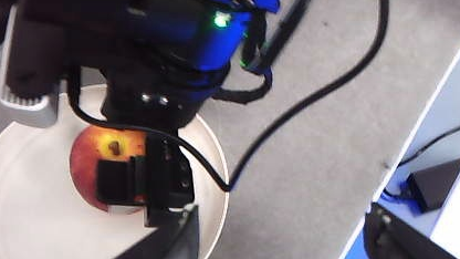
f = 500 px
From what you can see on screen, is the apple located at (86, 152) up or down from the plate located at (22, 252)?
[1] down [2] up
=> 2
Looking at the image, are the gripper's fingertips to the left or to the right of the apple located at (86, 152)?
[1] left [2] right
=> 2
Tell me: which way should the gripper move sideways to line up with the plate located at (22, 252), left or right?
[1] right [2] left
=> 2
